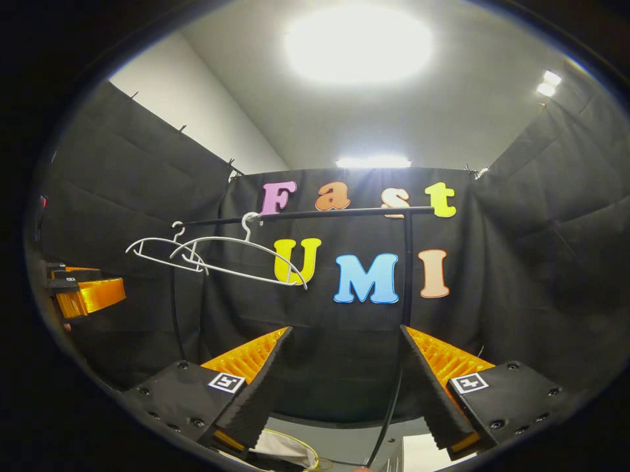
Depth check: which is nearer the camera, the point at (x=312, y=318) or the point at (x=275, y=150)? point at (x=312, y=318)
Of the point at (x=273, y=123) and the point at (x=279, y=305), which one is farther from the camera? point at (x=273, y=123)
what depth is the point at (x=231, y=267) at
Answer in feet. 4.1
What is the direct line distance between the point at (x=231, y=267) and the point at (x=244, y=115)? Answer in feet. 8.1
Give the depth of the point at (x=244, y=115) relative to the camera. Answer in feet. 7.8
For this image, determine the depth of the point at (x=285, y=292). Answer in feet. 3.7
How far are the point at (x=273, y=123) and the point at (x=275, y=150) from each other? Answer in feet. 2.0
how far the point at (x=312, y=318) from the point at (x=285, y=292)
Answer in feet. 0.7
